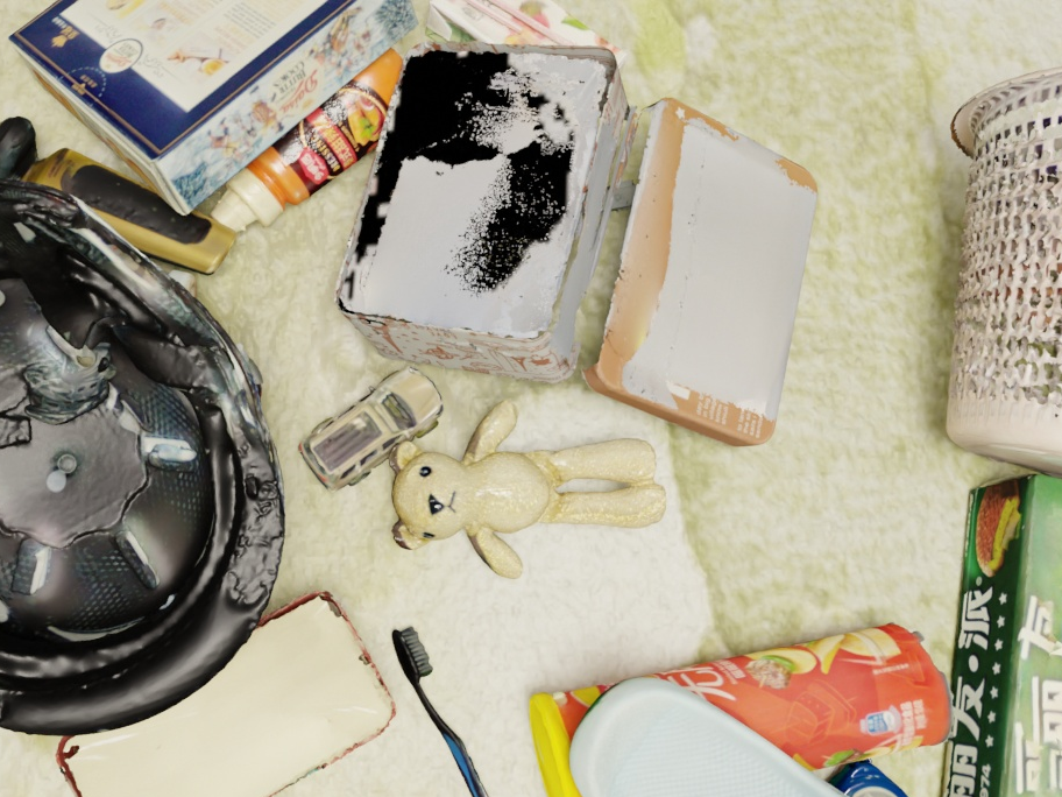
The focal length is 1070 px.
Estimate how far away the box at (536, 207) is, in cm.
61.4
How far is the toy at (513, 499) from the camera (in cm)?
61.1
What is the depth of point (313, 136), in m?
0.622
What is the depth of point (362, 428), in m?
0.615
